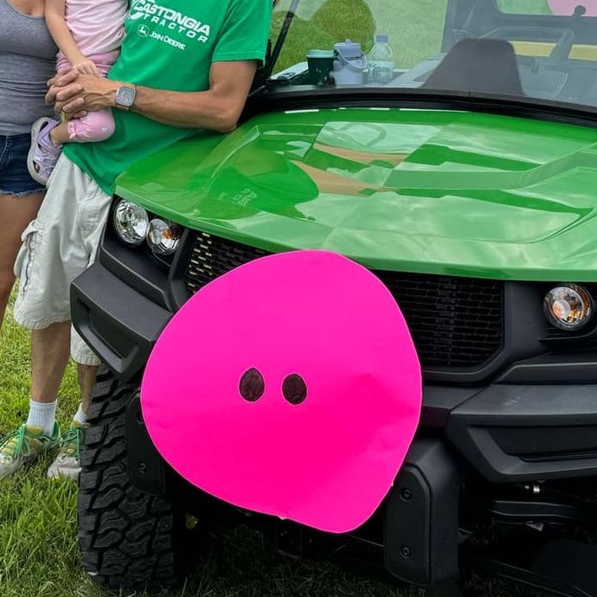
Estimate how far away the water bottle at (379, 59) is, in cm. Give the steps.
Edges: (381, 33), (378, 85)
Actual size ≈ 15.5 cm
Size in the image = √((381 - 378)² + (85 - 33)²) = 52 px
Focal length ≈ 1100 px
Depth = focal length · actual size / size in the image = 1100 · 15.5 / 52 = 327.9 cm
